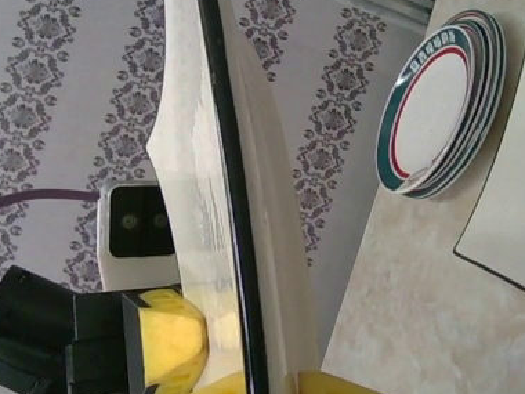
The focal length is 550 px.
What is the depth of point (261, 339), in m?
0.069
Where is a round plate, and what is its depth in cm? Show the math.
Position in the image: (423, 114)
Opposite edges: (394, 189), (457, 27)
Size in pixels = √((457 - 394)² + (189 - 27)²) = 174 px
Actual size ≈ 17.7 cm
Depth = focal length × actual size / size in pixels = 550 × 17.7 / 174 = 55.9 cm
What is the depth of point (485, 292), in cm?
45.3
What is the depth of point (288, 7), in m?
0.747
